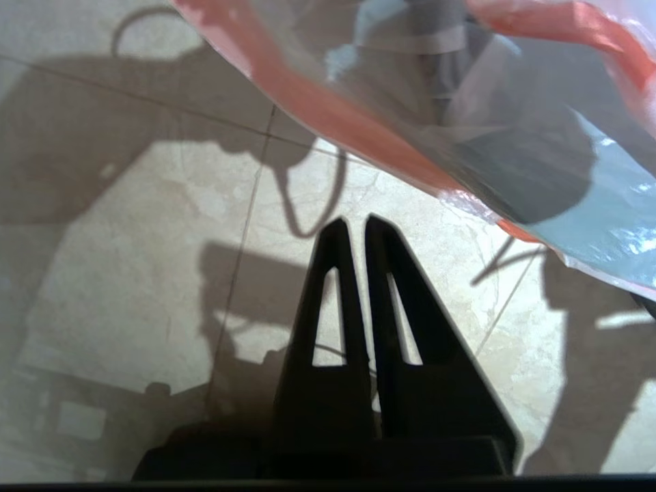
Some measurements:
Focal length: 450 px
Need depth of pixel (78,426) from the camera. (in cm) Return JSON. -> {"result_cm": 64}
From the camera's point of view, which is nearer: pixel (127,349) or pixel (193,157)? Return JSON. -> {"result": "pixel (193,157)"}
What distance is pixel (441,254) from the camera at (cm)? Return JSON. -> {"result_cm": 49}
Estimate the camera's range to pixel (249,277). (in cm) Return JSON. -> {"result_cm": 52}
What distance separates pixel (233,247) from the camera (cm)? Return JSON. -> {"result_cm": 50}
